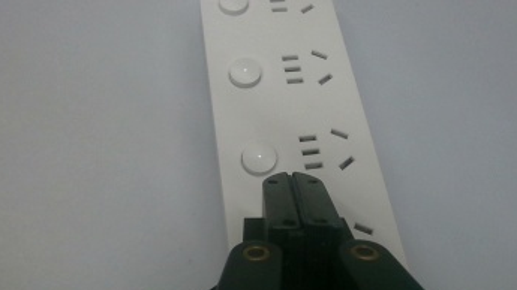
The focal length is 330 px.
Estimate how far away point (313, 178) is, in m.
0.100
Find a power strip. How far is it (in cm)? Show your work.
Pixel: (292, 129)
Edge pixels: (218, 142), (368, 124)
Span in the image = sqrt((368 - 218)**2 + (142 - 124)**2) = 151 px
True span ~ 6.5 cm
Distance = focal length * true span / span in the image = 330 * 6.5 / 151 = 14.2 cm
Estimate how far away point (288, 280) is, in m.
0.076
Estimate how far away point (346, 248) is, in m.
0.072
